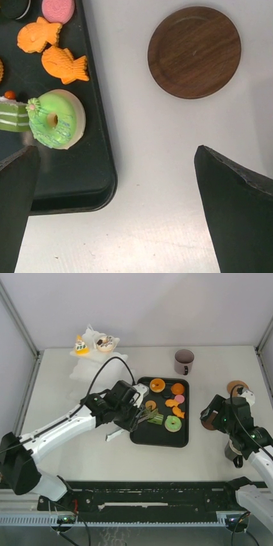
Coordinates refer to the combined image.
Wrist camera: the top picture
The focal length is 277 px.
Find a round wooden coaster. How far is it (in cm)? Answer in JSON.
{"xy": [194, 52], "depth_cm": 26.6}
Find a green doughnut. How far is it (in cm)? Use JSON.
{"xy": [54, 120], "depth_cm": 31.3}
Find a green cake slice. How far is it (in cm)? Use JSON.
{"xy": [6, 114], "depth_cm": 33.3}
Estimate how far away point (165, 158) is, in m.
0.289
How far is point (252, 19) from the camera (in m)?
0.250
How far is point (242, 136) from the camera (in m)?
0.258
